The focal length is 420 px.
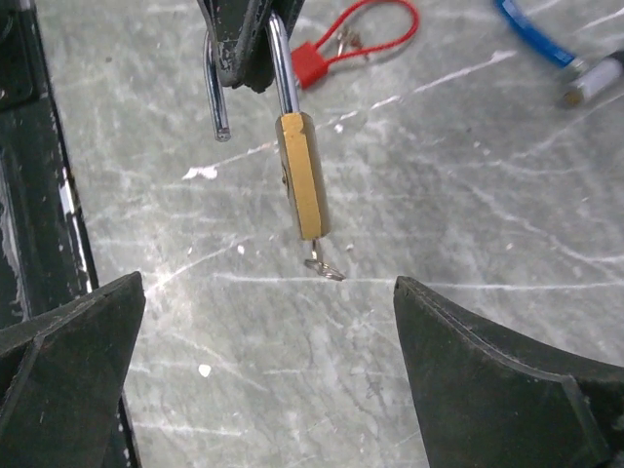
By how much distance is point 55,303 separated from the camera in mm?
370

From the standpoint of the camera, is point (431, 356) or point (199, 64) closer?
point (431, 356)

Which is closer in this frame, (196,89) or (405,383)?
(405,383)

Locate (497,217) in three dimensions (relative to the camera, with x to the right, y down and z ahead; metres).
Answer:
(0.156, -0.014, 0.367)

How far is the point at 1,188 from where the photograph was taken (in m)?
0.39

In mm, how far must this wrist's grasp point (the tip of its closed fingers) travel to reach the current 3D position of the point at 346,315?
217

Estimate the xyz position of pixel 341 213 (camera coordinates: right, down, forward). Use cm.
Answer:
(2.5, -1.8, 37.5)

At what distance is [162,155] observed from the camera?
0.40 meters

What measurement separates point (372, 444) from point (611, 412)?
315 mm

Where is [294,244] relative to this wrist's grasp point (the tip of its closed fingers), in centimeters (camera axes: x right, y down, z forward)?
(0.0, -0.9, 22.3)

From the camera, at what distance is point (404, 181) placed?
37.8 cm

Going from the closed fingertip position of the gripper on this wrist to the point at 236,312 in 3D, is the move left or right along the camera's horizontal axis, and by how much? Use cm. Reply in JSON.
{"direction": "left", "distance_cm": 5.0}

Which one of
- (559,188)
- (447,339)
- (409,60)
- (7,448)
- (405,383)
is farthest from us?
(409,60)

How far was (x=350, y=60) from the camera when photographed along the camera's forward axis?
0.41 meters

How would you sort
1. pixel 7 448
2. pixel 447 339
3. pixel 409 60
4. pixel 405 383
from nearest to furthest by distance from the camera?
pixel 7 448, pixel 447 339, pixel 405 383, pixel 409 60

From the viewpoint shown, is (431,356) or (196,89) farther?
(196,89)

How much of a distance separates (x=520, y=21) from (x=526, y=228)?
0.19 metres

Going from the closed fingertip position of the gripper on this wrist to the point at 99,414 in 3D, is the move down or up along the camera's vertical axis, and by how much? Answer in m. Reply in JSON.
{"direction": "down", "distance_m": 0.031}

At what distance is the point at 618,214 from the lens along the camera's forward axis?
0.36m

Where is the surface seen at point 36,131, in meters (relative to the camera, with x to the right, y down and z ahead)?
(-0.280, -0.105, 0.409)

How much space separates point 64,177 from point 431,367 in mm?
404

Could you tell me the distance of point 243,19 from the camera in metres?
0.17

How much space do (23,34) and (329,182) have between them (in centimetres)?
36.9

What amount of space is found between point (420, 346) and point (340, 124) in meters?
0.30

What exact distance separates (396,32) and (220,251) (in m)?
0.27

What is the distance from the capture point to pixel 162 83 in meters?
0.41

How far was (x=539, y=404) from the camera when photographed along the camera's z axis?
0.07 meters
